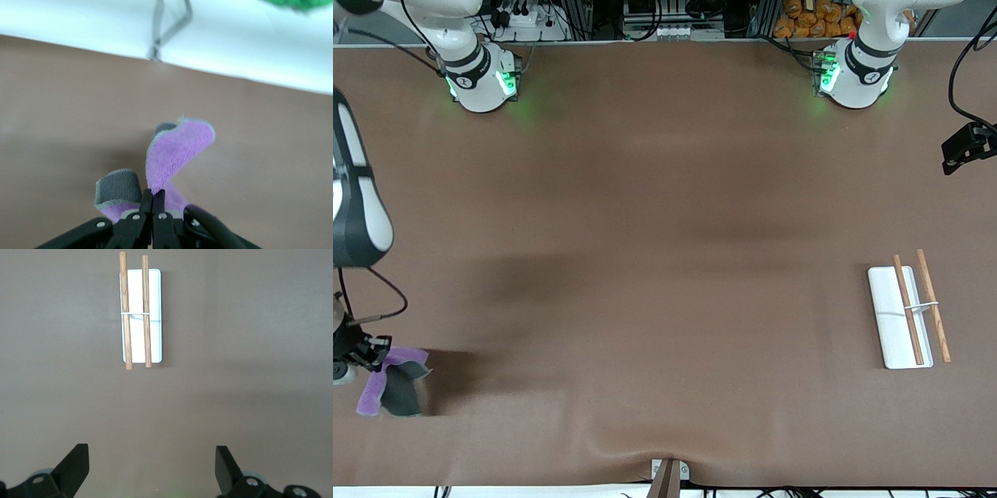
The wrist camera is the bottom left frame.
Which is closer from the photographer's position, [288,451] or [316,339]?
[316,339]

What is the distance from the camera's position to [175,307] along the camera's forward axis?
0.567 m

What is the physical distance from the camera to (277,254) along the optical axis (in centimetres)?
53.6

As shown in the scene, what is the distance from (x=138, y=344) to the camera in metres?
0.575

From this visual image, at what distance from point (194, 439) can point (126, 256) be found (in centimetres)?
49.8

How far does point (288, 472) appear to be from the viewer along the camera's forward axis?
627 mm

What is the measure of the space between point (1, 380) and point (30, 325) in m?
0.188

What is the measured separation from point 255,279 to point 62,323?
523 mm

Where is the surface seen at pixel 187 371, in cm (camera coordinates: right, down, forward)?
(5.7, -0.5, 59.4)

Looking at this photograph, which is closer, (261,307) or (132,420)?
(261,307)

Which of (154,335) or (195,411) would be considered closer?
(154,335)

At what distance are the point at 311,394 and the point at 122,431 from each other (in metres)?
0.543

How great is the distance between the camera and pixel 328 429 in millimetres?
603

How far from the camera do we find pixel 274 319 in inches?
22.11

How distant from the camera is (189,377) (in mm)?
596

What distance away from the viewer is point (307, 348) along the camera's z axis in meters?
0.569

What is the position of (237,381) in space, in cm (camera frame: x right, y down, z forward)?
(19.6, 2.2, 59.2)

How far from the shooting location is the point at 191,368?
592 millimetres

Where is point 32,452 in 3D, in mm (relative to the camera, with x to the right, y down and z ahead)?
(-413, 245, 655)

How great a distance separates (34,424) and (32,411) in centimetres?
4.2

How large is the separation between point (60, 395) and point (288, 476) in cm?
71.3
